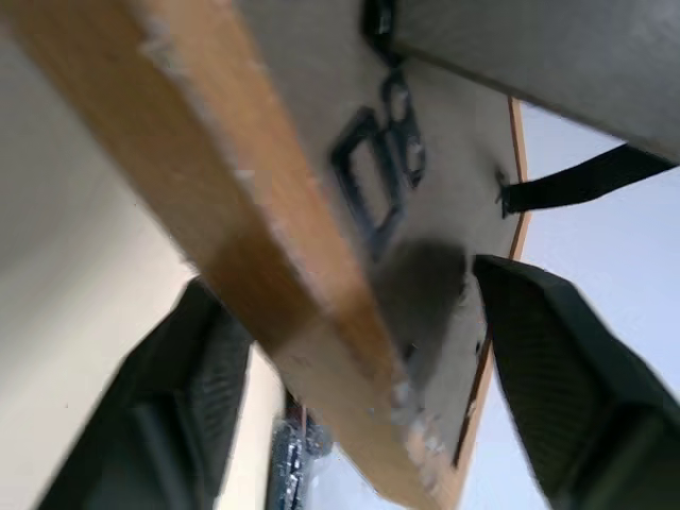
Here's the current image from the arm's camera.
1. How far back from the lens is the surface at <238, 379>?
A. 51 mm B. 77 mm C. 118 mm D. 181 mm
B
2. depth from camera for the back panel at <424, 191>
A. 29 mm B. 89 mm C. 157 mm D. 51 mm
B
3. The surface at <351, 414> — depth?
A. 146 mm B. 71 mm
B
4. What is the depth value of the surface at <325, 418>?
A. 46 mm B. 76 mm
B
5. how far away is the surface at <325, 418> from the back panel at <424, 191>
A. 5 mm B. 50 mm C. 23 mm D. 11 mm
B
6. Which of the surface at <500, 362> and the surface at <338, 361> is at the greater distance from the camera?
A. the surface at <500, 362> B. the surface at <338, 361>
A
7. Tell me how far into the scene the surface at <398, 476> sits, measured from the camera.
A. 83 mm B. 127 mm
A
